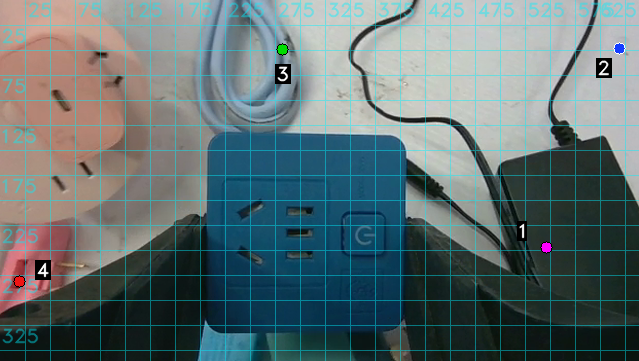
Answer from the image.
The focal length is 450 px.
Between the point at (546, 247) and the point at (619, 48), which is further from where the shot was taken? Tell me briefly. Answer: I'd go with the point at (619, 48).
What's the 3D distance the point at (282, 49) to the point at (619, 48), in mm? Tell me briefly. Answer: Roughly 172 mm.
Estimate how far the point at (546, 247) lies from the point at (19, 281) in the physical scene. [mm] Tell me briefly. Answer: Roughly 244 mm.
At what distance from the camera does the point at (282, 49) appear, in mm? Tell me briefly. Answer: Depth: 234 mm.
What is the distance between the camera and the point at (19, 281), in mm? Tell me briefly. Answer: 222 mm, roughly.
